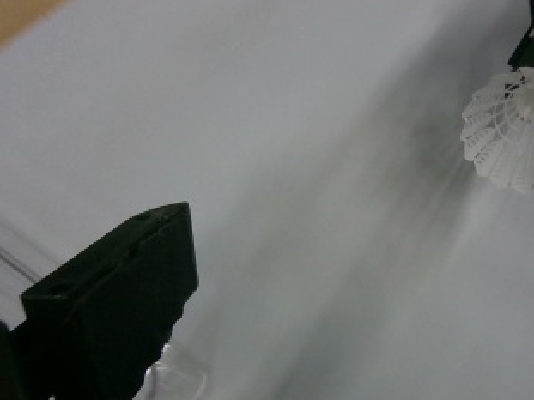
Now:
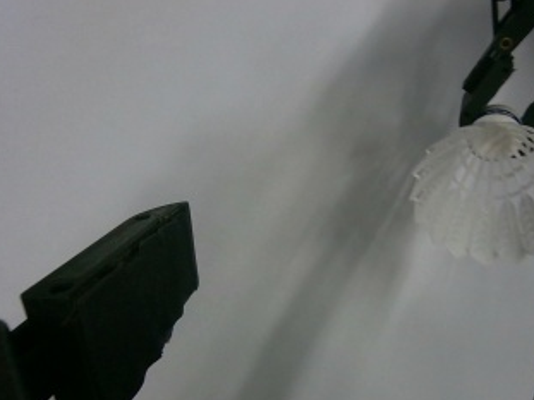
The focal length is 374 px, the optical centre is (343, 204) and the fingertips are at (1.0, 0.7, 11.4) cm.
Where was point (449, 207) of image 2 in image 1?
[495, 152]
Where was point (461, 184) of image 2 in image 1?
[505, 136]
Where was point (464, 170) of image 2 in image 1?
[511, 124]
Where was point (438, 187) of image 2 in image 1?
[485, 136]
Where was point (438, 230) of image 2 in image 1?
[484, 168]
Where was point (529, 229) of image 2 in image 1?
out of view
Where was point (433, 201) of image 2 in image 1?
[480, 145]
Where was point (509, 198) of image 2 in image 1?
out of view
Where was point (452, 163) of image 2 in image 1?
[499, 120]
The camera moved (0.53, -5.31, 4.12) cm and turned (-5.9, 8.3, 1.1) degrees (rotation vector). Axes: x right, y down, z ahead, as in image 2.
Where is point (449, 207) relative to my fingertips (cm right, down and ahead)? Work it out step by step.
Same point in image 1: (495, 152)
Lens distortion: small
With the camera's turn undone = (495, 152) rotated by (5.9, -8.3, -1.1) degrees = (436, 113)
Disparity in y = 113 - 207 = -94 px
Pixels from centre = 113 - 204 = -91 px
Depth = (focal length * move down - pixels from centre * move ahead) / disparity = (374 * (-5.31) - (-91) * 4.12) / (-94) = (-1985.94 - (-374.92)) / (-94) = -1611.02 / (-94) = 17.1 cm
Right of the camera = (x - centre x) * depth / focal length = (449 - 343) * 17.1 / 374 = 4.8 cm
Down from the camera = (y - centre y) * depth / focal length = (207 - 204) * 17.1 / 374 = 0.1 cm
From the fingertips = (right, down, depth) - fingertips = (4.8, 0.1, 17.1) - (1.0, 0.7, 11.4) = (3.8, -0.6, 5.7) cm
Between the fingers? no
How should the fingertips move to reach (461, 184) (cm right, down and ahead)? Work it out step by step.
Same point in image 1: (505, 136)
Lens distortion: small
With the camera's turn undone = (505, 136) rotated by (5.9, -8.3, -1.1) degrees = (445, 97)
Disparity in y = 97 - 184 = -87 px
Pixels from centre = 97 - 204 = -107 px
Depth = (focal length * move down - pixels from centre * move ahead) / disparity = (374 * (-5.31) - (-107) * 4.12) / (-87) = (-1985.94 - (-440.84)) / (-87) = -1545.1 / (-87) = 17.8 cm
Right of the camera = (x - centre x) * depth / focal length = (461 - 343) * 17.8 / 374 = 5.6 cm
Down from the camera = (y - centre y) * depth / focal length = (184 - 204) * 17.8 / 374 = -1.0 cm
From the fingertips = (right, down, depth) - fingertips = (5.6, -1.0, 17.8) - (1.0, 0.7, 11.4) = (4.6, -1.7, 6.4) cm
Between the fingers? no
